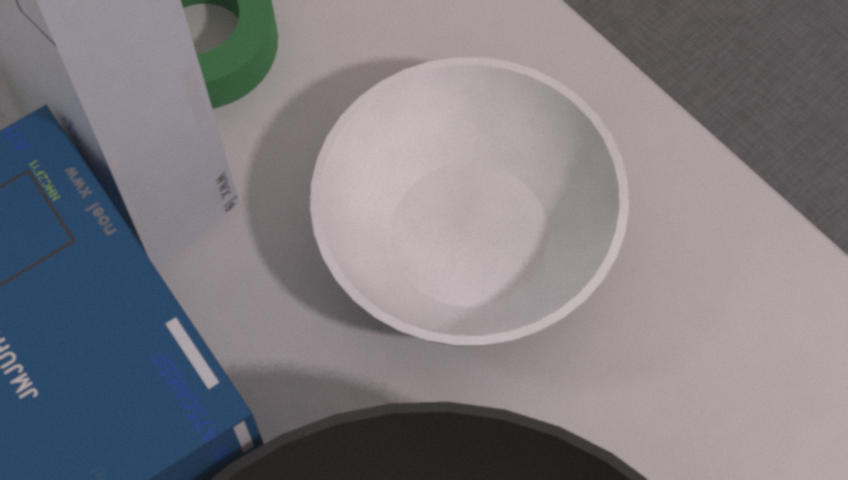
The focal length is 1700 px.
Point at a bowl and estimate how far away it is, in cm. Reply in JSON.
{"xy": [469, 201], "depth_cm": 57.3}
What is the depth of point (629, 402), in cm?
54.7
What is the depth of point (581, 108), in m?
0.553
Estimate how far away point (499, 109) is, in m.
0.572
